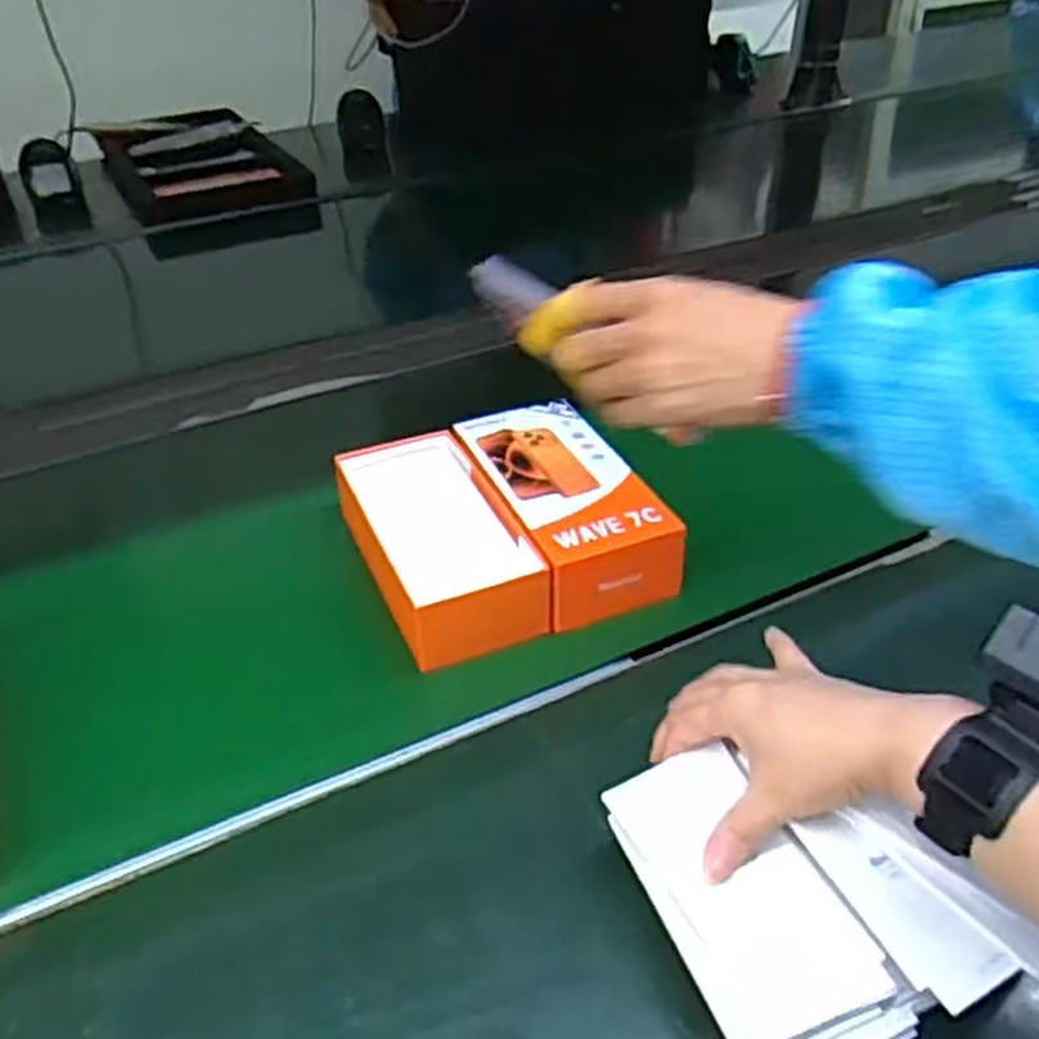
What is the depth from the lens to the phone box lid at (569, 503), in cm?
66.5
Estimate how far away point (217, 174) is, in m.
1.342
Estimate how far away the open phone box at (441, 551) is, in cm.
64.4
